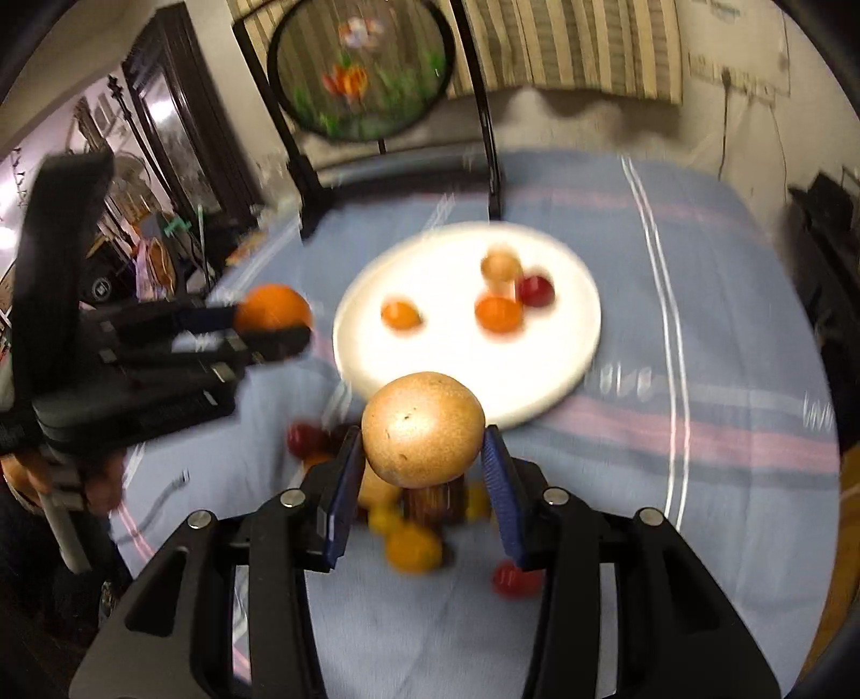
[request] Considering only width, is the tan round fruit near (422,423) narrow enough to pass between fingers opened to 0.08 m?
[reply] Yes.
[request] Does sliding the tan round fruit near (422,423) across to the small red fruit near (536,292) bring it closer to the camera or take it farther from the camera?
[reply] Farther.
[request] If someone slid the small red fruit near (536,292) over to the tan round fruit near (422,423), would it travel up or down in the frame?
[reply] Down.
